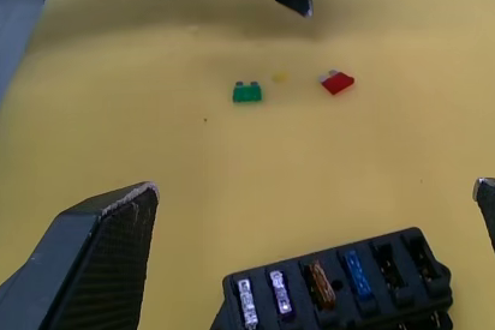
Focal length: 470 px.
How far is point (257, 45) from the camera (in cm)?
33.2
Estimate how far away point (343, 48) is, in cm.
32.9
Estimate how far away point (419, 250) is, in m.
0.206
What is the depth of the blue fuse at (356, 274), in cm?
19.4
